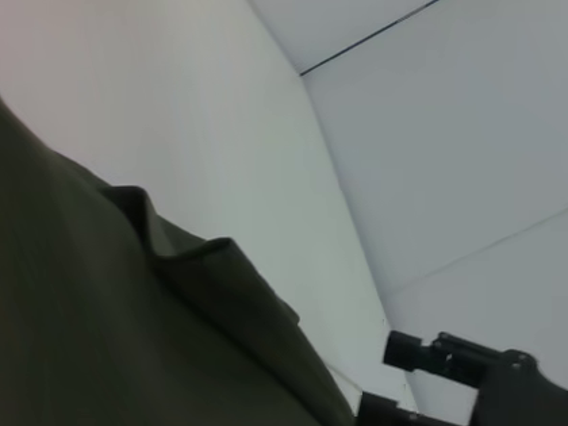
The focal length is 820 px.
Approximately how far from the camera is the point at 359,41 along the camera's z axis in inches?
48.22

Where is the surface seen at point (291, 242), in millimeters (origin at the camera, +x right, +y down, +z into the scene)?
(7, 28, 769)

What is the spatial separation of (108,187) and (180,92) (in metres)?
0.222

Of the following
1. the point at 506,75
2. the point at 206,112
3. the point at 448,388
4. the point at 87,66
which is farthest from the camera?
the point at 506,75

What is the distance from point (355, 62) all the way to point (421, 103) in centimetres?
13.5

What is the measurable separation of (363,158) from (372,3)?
0.727 feet

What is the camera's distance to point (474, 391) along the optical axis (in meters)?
0.939

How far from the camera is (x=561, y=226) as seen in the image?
974mm

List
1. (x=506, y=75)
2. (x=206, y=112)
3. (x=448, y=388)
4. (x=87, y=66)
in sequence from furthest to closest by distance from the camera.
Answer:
1. (x=506, y=75)
2. (x=448, y=388)
3. (x=206, y=112)
4. (x=87, y=66)

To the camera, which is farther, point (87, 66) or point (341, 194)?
point (341, 194)

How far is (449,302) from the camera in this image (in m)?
0.999

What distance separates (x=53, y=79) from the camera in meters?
0.466

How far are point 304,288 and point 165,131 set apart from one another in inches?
8.72

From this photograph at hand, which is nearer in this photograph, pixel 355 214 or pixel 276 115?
pixel 276 115

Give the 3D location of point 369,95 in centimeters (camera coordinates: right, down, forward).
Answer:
(12.3, -16.8, 118.5)

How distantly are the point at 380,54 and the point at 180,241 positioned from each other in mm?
766

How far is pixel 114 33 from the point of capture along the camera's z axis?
0.587 meters

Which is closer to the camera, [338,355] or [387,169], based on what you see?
[338,355]

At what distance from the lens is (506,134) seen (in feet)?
3.478

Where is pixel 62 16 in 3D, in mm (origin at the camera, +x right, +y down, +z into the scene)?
(-133, -118, 518)

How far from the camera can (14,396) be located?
0.978 ft

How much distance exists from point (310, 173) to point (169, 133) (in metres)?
0.408

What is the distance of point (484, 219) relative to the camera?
3.360ft
